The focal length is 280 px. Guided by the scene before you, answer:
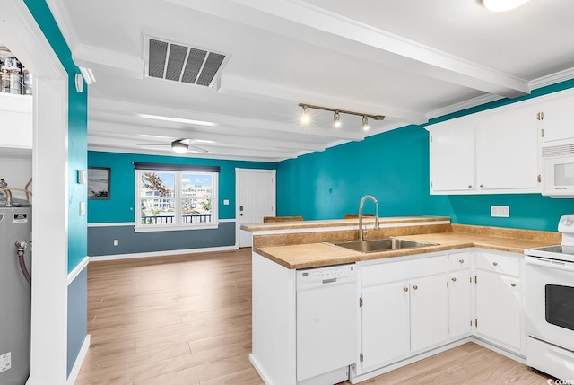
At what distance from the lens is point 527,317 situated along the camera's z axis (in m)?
2.19

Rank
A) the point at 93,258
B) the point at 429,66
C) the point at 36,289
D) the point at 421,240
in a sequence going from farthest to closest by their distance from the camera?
the point at 93,258, the point at 421,240, the point at 429,66, the point at 36,289

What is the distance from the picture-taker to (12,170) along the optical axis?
2.18 meters

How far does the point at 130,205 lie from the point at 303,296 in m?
5.71

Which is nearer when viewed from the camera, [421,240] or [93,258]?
[421,240]

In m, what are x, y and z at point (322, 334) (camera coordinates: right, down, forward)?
(0.24, 0.95, 1.89)

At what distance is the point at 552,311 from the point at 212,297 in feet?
11.2

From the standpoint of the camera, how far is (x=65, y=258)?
1.77 m

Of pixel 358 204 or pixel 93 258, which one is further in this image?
pixel 93 258

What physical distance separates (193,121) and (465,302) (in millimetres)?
3646

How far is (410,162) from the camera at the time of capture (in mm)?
3980

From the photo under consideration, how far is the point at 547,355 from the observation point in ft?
6.77

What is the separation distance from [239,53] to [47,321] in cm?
223

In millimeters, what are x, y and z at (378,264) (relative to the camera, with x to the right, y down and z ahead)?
(687, 537, 2111)

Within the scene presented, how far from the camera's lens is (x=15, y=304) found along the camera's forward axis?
190 centimetres

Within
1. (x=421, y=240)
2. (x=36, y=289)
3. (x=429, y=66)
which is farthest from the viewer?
(x=421, y=240)

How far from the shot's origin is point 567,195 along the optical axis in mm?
2260

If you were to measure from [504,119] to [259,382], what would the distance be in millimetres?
3105

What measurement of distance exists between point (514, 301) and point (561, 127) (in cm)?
145

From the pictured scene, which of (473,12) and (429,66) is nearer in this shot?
(473,12)

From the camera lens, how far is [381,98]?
3268 mm

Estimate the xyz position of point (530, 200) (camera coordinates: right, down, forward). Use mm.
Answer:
(2410, 80, 2795)

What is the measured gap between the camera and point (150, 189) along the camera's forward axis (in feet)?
21.3
